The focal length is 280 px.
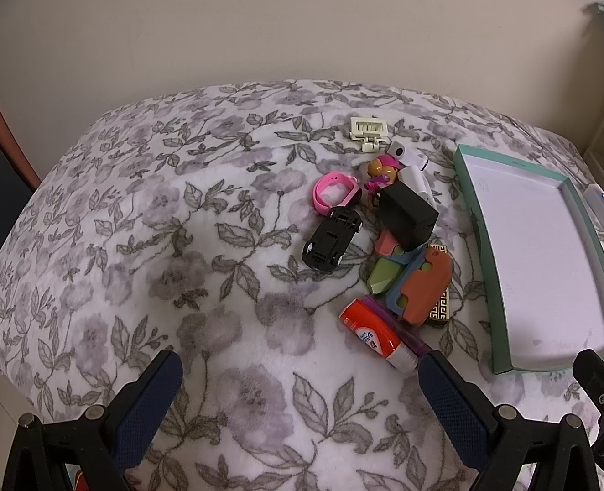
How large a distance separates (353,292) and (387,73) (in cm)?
47.6

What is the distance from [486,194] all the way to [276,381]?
1.098ft

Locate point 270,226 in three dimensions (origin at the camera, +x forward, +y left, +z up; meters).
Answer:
(0.302, 0.034, 0.021)

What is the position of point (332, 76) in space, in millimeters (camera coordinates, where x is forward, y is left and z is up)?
(513, -65, 357)

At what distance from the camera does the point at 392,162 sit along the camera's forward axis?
298 millimetres

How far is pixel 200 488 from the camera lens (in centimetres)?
15.4

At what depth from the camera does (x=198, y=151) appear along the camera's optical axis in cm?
39.9

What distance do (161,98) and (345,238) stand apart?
617mm

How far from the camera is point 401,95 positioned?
46.4 cm

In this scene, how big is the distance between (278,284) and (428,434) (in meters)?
0.19

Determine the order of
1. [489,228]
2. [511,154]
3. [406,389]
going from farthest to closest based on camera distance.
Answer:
[511,154]
[489,228]
[406,389]

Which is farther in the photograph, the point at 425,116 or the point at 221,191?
the point at 425,116

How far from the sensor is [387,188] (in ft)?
0.80

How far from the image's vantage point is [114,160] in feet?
1.42

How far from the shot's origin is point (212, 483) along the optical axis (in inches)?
6.20

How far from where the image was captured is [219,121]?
448 mm

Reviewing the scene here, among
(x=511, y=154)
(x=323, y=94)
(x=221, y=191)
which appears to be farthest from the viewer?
(x=323, y=94)

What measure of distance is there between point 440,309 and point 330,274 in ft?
0.35

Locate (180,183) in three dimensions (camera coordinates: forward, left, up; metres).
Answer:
(0.342, 0.160, 0.085)

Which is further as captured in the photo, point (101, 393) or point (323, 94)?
point (323, 94)

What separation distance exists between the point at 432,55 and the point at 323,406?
609 millimetres

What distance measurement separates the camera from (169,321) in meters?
0.25
